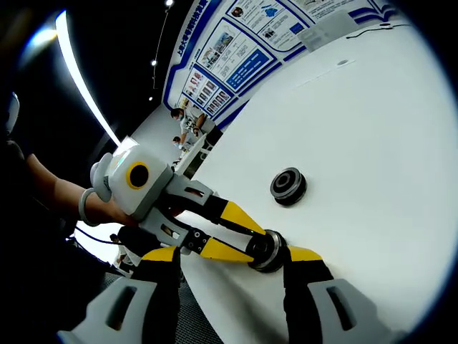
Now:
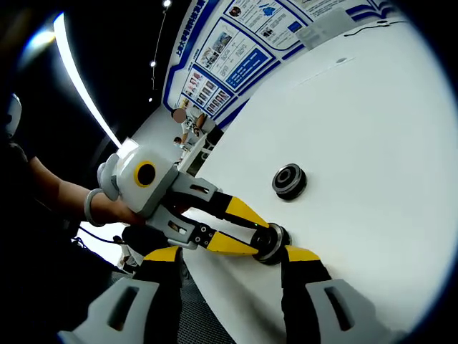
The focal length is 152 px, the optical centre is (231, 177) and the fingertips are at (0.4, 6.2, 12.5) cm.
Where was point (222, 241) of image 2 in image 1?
[216, 248]
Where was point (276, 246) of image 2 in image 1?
[273, 254]
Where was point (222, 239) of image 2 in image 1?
[217, 245]
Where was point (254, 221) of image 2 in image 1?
[250, 228]
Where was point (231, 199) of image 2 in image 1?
[227, 204]
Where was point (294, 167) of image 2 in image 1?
[294, 171]
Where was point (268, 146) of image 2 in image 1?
[267, 149]
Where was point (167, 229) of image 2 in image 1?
[159, 233]
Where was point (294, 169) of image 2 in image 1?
[294, 173]
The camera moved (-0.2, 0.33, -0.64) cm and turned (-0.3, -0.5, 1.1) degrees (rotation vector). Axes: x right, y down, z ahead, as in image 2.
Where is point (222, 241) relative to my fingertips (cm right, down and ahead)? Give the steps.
Match in image 1: (216, 248)
Lens distortion: small
Without the rotation = (216, 248) rotated by (0.3, 0.5, -1.1) degrees = (219, 247)
Shift in y = 247 - 241 = 6 px, too small to triangulate
Depth by eye ≈ 13.6 cm
Right of the camera ≈ -0.9 cm
Down from the camera ≈ 6.2 cm
Offset = (right, down, depth) - fingertips = (-0.9, 6.2, 13.6) - (0.4, 6.2, 12.5) = (-1.3, 0.0, 1.1) cm
Between the fingers? maybe
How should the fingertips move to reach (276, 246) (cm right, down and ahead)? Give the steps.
Match in image 1: (273, 254)
Lens distortion: too large to triangulate
Depth by eye ≈ 12.4 cm
Right of the camera ≈ 4.1 cm
Down from the camera ≈ 6.3 cm
Offset = (right, down, depth) - fingertips = (4.1, 6.3, 12.4) - (0.4, 6.2, 12.5) = (3.7, 0.1, -0.1) cm
Between the fingers? maybe
